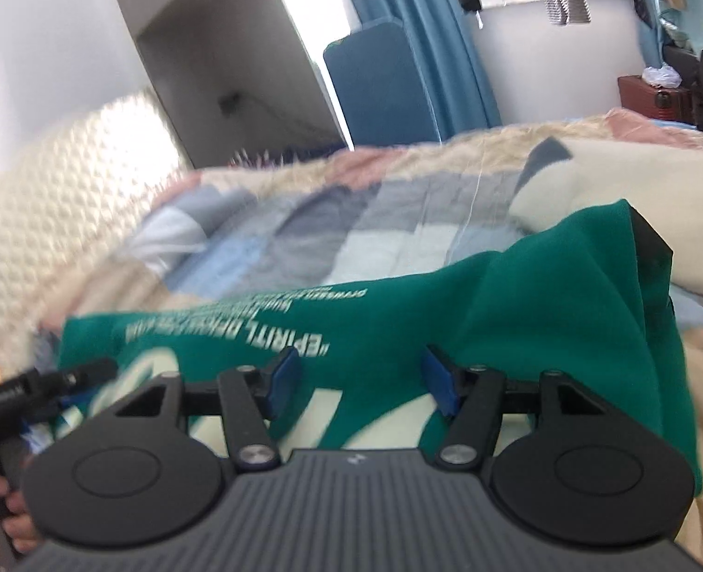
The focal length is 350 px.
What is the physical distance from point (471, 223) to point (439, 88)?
1.90 m

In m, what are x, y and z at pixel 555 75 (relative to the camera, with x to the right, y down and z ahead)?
(1.288, -1.330, 1.579)

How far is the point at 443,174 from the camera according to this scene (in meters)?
0.57

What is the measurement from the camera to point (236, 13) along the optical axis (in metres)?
1.11

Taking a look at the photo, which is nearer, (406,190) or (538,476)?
(538,476)

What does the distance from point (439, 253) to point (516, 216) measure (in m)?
0.10

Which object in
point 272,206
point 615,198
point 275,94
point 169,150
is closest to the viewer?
point 615,198

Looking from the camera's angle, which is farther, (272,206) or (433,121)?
(433,121)

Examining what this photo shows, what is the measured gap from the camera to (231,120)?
143.4 centimetres

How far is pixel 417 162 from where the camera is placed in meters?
0.66

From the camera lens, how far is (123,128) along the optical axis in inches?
36.91

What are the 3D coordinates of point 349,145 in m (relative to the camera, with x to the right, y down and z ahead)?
(-0.011, -0.641, 1.476)

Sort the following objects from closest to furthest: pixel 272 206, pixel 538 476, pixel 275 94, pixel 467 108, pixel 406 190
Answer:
1. pixel 538 476
2. pixel 406 190
3. pixel 272 206
4. pixel 275 94
5. pixel 467 108

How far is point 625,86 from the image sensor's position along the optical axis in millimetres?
1285

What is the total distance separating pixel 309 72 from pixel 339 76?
138 millimetres

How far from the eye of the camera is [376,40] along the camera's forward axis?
3.678 ft

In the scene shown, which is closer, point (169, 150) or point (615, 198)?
point (615, 198)

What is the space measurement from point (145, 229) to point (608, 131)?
3.051 ft

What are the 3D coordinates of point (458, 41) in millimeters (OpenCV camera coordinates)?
(658, -1516, 1651)

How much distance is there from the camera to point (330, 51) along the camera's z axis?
121.0 cm

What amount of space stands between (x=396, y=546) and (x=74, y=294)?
0.85 metres

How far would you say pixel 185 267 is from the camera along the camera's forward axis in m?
0.68

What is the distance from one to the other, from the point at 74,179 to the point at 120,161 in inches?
7.79
